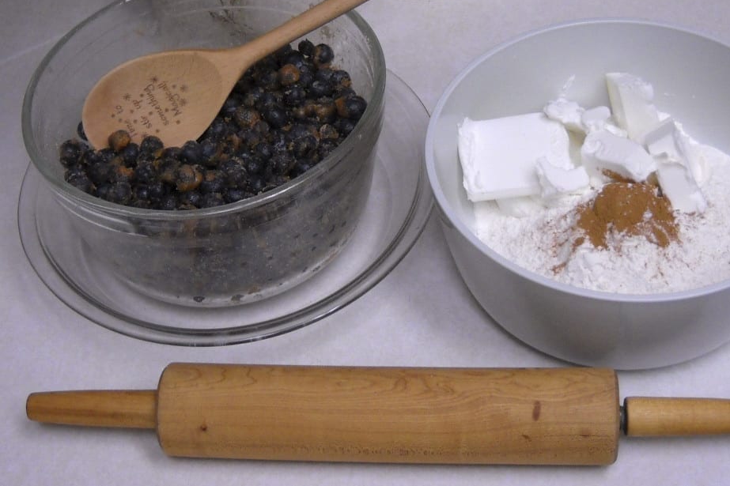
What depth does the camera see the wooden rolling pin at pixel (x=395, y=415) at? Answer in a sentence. Its depth is about 71.6 centimetres.
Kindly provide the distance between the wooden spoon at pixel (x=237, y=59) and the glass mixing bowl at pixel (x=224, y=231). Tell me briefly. Around 12.8 centimetres, point to point.
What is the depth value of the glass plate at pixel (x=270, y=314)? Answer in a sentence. Its depth is about 81.8 centimetres.
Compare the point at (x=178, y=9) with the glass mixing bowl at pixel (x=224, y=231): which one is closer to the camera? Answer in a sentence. It's the glass mixing bowl at pixel (x=224, y=231).
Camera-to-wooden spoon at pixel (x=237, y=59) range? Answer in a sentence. It's 82.7 centimetres away.
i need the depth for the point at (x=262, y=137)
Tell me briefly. About 82.4 centimetres from the camera.
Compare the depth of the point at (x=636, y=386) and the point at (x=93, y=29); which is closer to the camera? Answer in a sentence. The point at (x=636, y=386) sits closer.
